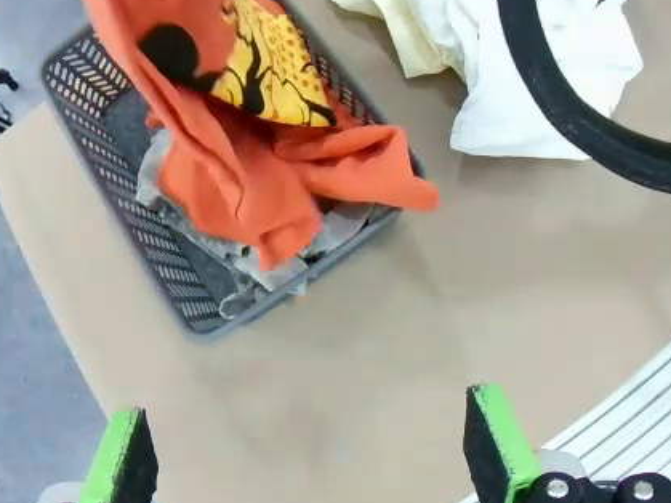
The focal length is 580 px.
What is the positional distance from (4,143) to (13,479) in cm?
123.9

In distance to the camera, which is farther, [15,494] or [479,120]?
[15,494]

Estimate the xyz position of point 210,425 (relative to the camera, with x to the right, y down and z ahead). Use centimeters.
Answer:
(-11.9, 17.0, 53.8)

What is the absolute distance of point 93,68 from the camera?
0.511 meters

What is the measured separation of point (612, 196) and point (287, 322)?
35.0 centimetres

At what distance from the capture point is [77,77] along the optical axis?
0.506m

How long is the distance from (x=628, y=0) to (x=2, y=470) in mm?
1787

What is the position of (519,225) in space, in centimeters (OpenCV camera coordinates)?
(18.0, -2.5, 54.5)

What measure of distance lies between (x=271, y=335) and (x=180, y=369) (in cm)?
9.7

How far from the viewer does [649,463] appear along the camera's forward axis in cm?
64.1

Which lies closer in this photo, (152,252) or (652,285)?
(152,252)

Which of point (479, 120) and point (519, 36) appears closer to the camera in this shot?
point (519, 36)

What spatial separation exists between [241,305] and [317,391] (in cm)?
11.7

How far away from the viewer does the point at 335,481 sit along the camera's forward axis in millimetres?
526

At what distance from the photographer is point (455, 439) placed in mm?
525

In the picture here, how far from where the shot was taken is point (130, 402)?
0.544 m

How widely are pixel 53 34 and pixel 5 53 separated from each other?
0.185 m

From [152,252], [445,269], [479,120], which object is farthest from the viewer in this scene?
[445,269]

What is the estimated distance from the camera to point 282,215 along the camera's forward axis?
15.82 inches

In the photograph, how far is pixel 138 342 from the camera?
55.1 cm

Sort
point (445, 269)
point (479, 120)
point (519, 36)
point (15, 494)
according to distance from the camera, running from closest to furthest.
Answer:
1. point (519, 36)
2. point (479, 120)
3. point (445, 269)
4. point (15, 494)

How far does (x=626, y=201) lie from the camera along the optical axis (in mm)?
543

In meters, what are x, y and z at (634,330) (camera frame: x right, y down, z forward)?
(0.303, 0.081, 0.528)
